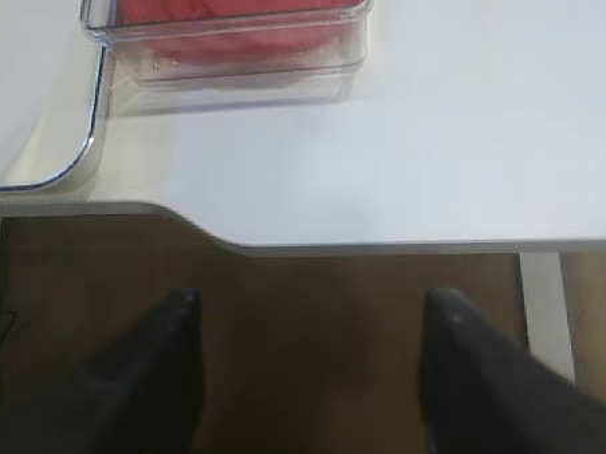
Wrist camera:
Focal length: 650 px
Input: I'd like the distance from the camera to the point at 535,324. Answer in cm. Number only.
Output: 102.5
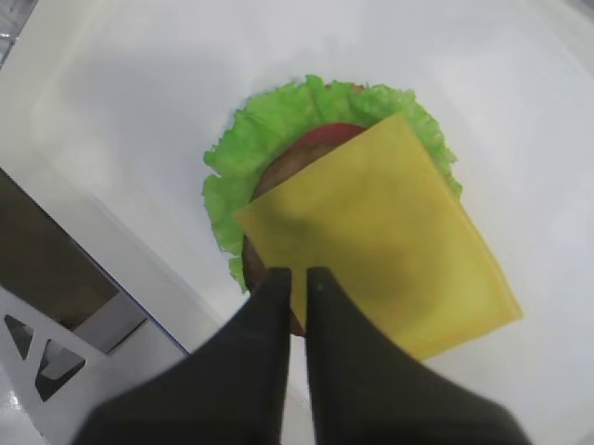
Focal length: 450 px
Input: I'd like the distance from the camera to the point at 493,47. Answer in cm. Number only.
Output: 20.5
